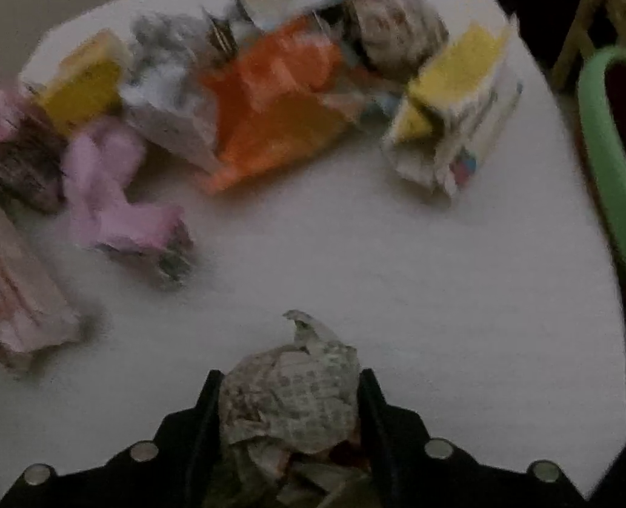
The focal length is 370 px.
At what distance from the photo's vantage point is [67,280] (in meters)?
0.193

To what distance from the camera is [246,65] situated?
17.4 cm

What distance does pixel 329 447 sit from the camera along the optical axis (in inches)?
3.14

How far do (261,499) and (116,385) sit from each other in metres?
0.126

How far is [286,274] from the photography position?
0.181 m

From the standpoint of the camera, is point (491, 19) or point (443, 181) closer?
point (443, 181)

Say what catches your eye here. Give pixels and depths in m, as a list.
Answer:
- orange wrapper (276, 100): 0.165 m
- table (416, 294): 0.171 m
- yellow-white box (458, 112): 0.133 m
- crumpled paper ball (294, 409): 0.080 m

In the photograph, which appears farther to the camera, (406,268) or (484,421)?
(406,268)

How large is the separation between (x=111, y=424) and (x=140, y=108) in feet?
0.529

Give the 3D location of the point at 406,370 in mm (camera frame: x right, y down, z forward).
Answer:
(42, 51, 159)

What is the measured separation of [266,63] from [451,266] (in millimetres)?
135

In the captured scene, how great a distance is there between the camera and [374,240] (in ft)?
0.601

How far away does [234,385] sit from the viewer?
0.299 feet

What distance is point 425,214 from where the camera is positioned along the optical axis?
7.32 inches

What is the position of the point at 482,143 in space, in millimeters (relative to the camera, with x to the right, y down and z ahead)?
(94, -63, 187)

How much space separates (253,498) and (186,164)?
0.188 m

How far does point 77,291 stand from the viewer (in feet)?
0.623

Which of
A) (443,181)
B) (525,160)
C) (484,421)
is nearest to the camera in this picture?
(484,421)
